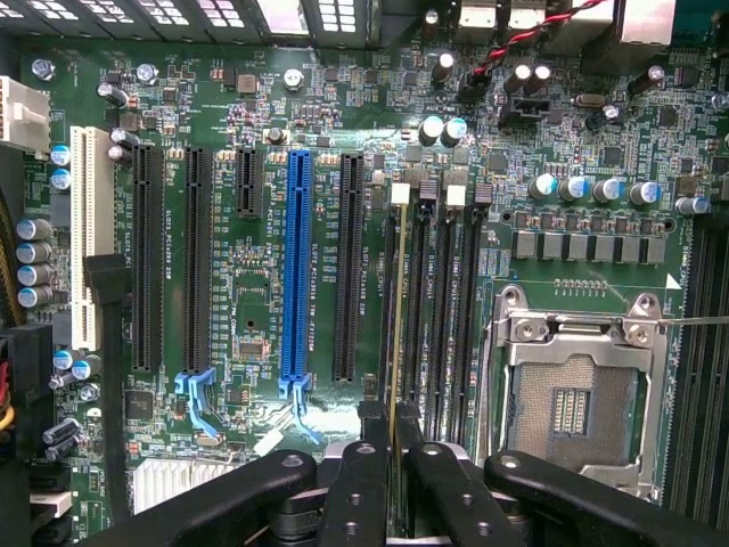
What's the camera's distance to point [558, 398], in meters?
0.187 m.
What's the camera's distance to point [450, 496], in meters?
0.086 m.
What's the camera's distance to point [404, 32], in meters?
0.177 m.
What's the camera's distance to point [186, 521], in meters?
0.078 m.
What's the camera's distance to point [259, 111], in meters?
0.180 m.
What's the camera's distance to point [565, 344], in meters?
0.181 m.
